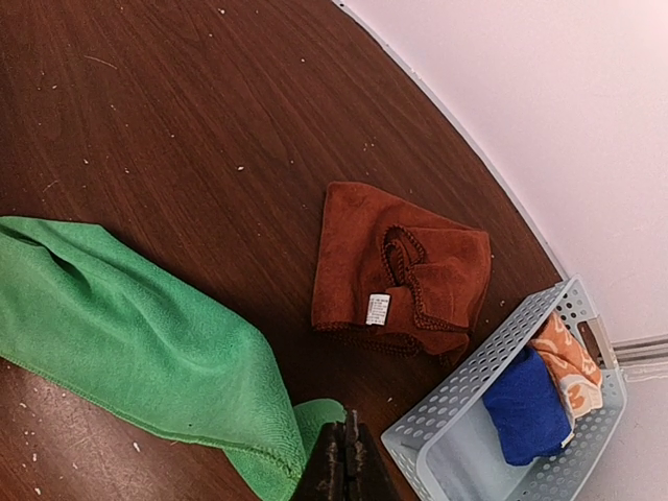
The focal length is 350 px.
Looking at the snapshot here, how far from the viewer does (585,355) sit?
1.115ft

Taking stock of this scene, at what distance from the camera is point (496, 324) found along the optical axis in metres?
0.385

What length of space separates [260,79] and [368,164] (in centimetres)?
16.1

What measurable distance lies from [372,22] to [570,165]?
14.38 inches

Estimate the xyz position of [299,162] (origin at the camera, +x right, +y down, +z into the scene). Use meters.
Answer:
(-0.041, -0.088, 0.356)

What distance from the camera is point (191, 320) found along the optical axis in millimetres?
254

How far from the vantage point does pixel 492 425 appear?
0.339 meters

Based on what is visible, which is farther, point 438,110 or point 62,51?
point 438,110

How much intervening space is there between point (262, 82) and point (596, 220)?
46.8 centimetres

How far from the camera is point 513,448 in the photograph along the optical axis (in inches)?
12.55

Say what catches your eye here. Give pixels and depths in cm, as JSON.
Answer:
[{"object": "pinched green towel", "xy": [136, 334], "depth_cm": 24.1}, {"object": "blue cloth", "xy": [527, 407], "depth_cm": 30.8}, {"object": "rust-red towel", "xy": [402, 266], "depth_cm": 32.5}, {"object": "orange patterned cloth", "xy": [569, 365], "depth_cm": 31.2}]

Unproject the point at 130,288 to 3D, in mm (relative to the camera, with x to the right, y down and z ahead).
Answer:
(-161, 31, 241)

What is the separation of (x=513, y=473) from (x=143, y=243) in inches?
18.59

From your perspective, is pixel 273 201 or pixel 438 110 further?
pixel 438 110

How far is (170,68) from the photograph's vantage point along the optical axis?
0.336 meters

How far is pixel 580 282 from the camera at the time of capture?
1.136 feet

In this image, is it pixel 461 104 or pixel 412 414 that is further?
pixel 461 104

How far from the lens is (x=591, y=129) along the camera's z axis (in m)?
0.340
